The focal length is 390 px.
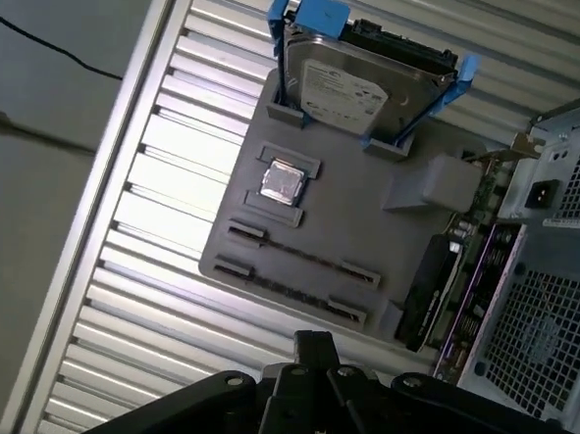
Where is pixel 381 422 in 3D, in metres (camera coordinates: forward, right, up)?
(0.082, 0.019, -0.044)

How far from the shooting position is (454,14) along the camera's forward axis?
36.8 centimetres

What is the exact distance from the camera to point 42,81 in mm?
1166

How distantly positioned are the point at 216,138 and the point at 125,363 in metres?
0.234

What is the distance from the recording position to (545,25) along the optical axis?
0.367 m

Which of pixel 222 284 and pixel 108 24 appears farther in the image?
pixel 108 24

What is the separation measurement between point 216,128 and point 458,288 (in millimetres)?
276

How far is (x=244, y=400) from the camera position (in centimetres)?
10.2

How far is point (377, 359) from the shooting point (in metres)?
0.365

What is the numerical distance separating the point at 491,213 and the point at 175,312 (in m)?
0.315

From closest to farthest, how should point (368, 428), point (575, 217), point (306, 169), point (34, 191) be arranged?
point (368, 428)
point (575, 217)
point (306, 169)
point (34, 191)

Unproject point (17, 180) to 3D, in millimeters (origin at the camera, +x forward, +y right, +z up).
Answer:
(1160, -829, 110)

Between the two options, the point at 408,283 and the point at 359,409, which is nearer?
the point at 359,409

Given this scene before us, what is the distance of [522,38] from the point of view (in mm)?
367

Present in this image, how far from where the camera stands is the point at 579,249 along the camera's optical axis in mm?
244

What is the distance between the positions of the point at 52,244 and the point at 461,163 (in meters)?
1.242

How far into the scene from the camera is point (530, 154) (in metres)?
0.242

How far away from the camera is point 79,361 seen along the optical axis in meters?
0.371

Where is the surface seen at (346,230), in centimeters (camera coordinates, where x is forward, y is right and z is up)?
(35.9, 5.3, -1.3)

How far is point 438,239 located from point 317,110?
0.145m

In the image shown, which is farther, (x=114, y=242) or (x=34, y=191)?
(x=34, y=191)

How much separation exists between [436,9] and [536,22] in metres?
0.095

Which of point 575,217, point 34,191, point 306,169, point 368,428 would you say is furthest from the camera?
point 34,191
